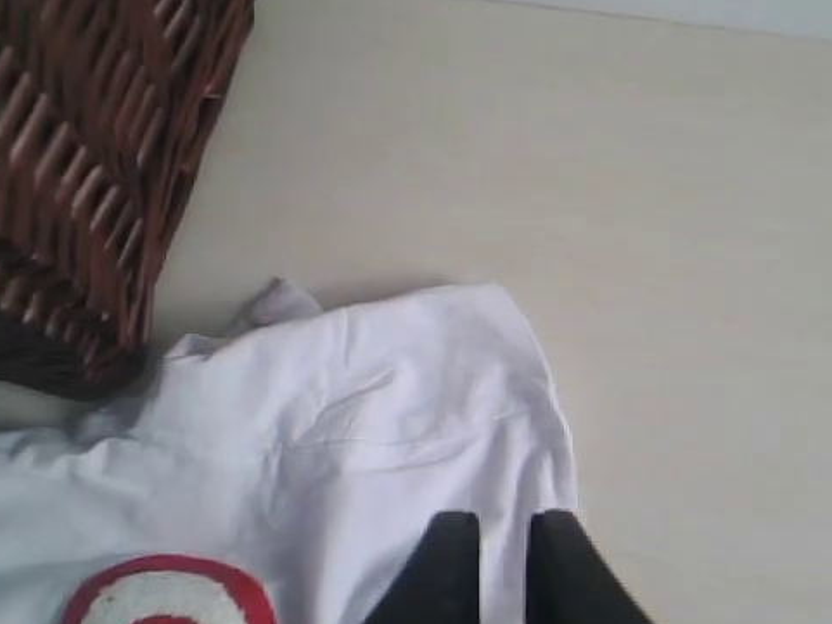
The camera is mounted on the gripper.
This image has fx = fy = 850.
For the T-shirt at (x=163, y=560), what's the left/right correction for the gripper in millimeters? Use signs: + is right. -133
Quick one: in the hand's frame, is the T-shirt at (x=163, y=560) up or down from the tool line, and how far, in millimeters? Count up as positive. -128
